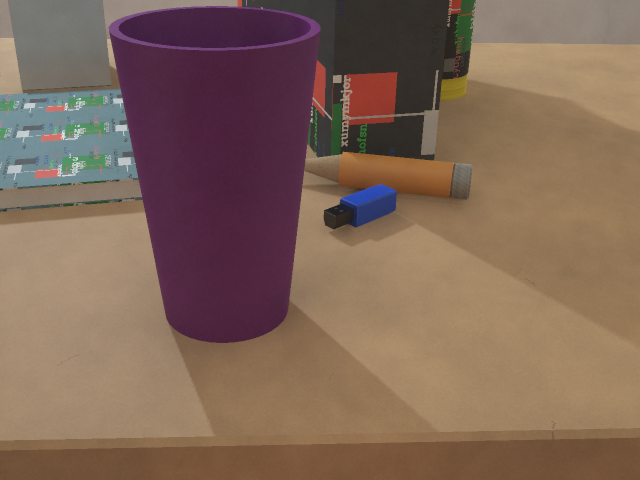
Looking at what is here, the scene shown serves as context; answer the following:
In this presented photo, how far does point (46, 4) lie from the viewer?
512 millimetres

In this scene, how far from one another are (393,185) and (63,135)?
0.605ft

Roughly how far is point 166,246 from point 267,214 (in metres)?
0.036

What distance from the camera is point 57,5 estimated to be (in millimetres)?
514

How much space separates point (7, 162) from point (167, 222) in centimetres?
17.6

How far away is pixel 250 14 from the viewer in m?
0.267

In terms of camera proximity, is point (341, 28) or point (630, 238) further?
point (341, 28)

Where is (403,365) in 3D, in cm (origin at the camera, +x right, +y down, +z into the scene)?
(2.8, 4.3, 25.9)

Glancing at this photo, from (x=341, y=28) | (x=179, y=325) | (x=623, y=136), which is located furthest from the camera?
(x=623, y=136)

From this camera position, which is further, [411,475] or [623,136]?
[623,136]

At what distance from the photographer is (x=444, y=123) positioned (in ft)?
1.607

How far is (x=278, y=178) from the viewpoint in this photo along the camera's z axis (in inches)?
9.56

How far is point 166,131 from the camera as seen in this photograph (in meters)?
0.228

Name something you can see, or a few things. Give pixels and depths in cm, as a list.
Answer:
- marker [395, 174]: 37.9 cm

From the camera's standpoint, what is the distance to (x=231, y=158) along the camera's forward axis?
9.07 inches

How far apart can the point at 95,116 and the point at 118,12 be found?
332.6 centimetres

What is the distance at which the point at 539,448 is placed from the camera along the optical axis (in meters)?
0.233

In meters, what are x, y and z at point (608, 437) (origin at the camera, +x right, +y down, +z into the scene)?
(0.088, 0.060, 0.232)
